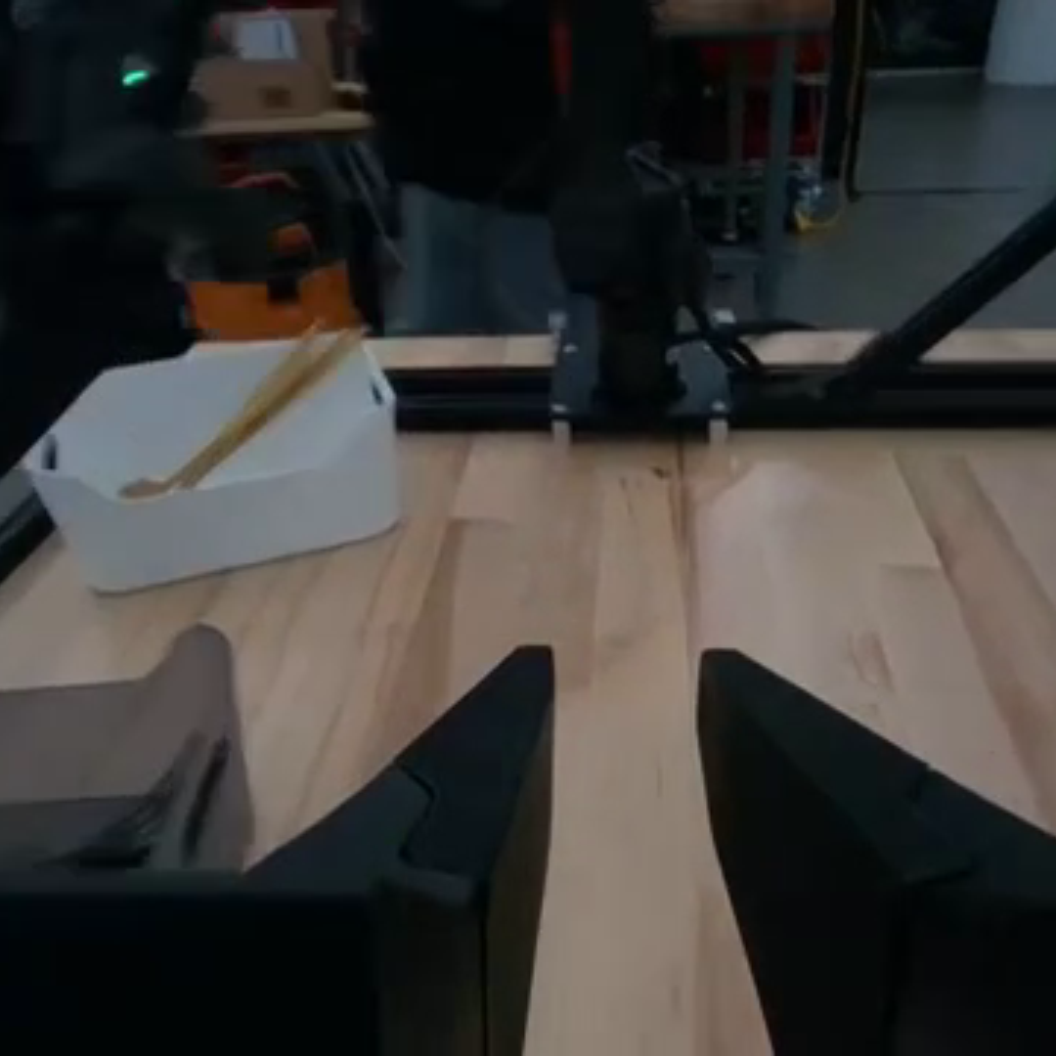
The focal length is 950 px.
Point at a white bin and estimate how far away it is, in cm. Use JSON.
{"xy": [212, 497], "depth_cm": 50.6}
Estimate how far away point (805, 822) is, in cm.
7.5
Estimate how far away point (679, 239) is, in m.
0.598
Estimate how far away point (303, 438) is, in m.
0.593
